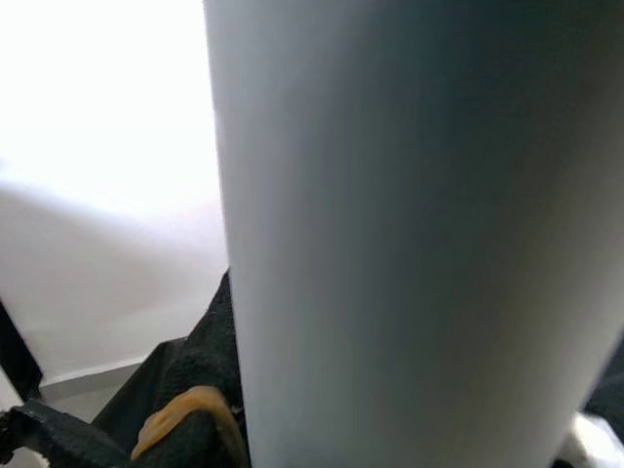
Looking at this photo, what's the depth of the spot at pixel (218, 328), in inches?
approximately 2.9 in
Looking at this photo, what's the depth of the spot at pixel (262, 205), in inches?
approximately 2.2 in
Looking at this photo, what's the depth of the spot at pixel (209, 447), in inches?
approximately 2.5 in
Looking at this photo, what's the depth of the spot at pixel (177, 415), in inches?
approximately 2.5 in
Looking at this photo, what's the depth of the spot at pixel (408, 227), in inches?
approximately 1.9 in
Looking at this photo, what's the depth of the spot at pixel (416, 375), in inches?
approximately 2.2 in
